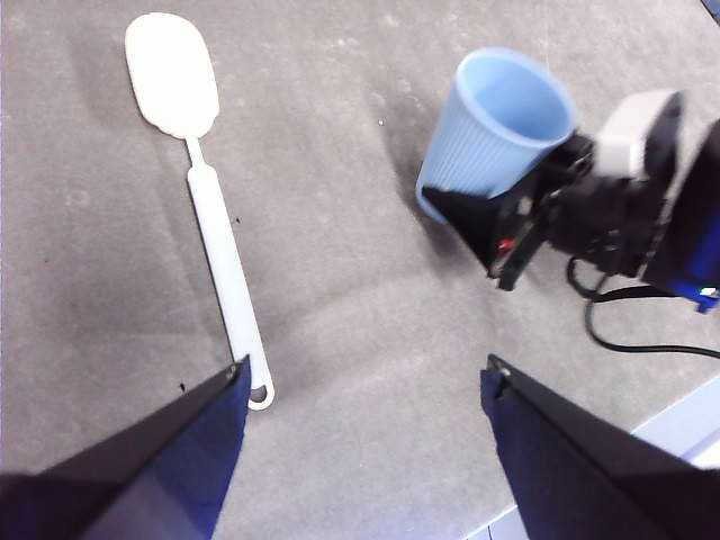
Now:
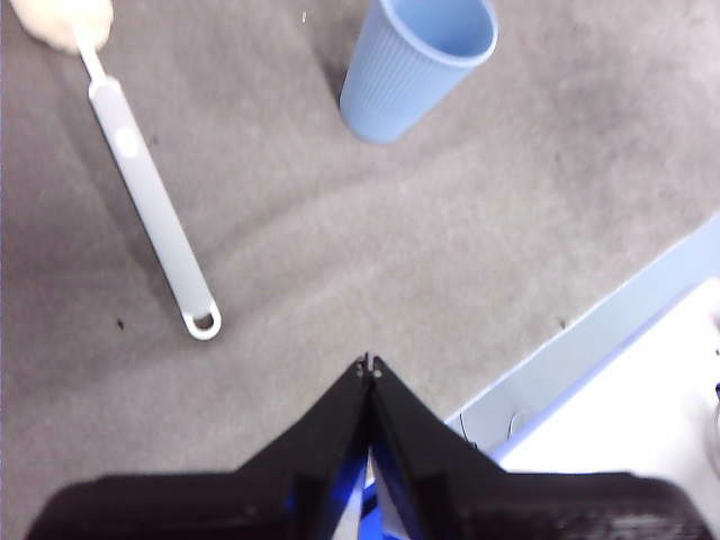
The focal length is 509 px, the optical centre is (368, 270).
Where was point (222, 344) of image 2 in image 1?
[271, 418]
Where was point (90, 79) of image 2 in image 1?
[191, 163]
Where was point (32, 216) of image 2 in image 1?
[121, 277]
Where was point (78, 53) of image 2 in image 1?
[183, 138]
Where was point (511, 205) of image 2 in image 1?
[562, 310]
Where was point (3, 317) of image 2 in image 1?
[81, 368]
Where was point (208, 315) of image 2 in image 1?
[263, 387]
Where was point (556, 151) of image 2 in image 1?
hidden
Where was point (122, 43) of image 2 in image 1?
[220, 134]
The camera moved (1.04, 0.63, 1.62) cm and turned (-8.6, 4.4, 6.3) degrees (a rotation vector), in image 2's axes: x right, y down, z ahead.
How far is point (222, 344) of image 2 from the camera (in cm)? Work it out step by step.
Match in image 1: (271, 418)
Lens distortion: small
With the camera's turn undone = (271, 418) rotated by (8.6, -4.4, -6.3) degrees = (246, 351)
Parallax in x = 246 - 222 = 24 px
Pixels from centre = 246 - 368 = -122 px
Depth = (focal length * move right - pixels from centre * move ahead) / parallax = (509 * 1.04 - (-122) * 1.62) / 24 = (529.36 - (-197.64)) / 24 = 727 / 24 = 30.3 cm
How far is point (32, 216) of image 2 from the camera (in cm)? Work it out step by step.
Match in image 1: (121, 277)
Lens distortion: small
With the camera's turn undone = (121, 277) rotated by (8.6, -4.4, -6.3) degrees = (67, 230)
Parallax in x = 67 - 32 = 35 px
Pixels from centre = 67 - 368 = -301 px
Depth = (focal length * move right - pixels from centre * move ahead) / parallax = (509 * 1.04 - (-301) * 1.62) / 35 = (529.36 - (-487.62)) / 35 = 1016.98 / 35 = 29.1 cm
